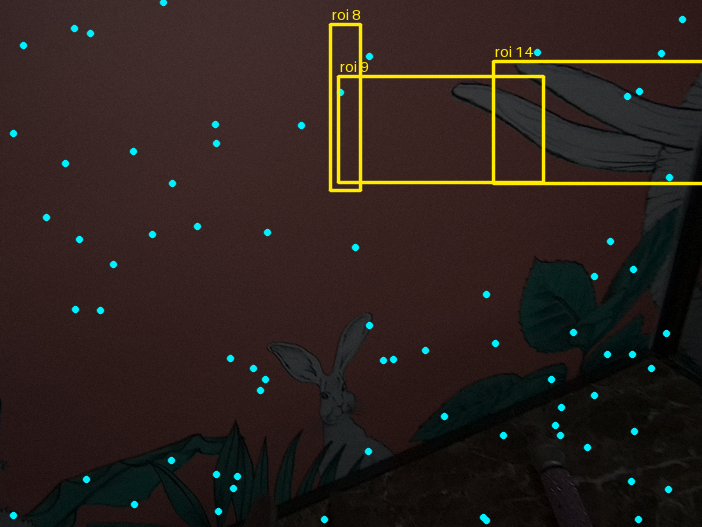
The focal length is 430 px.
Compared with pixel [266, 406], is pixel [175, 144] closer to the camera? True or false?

true

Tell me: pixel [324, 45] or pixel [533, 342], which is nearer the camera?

pixel [324, 45]

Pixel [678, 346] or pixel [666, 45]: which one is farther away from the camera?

pixel [678, 346]

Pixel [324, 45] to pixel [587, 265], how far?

~57.7 cm

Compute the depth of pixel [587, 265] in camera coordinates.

~79.2 cm

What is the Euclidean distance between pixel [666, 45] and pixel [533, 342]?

~46.6 cm

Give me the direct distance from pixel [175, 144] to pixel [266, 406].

~38.6 cm

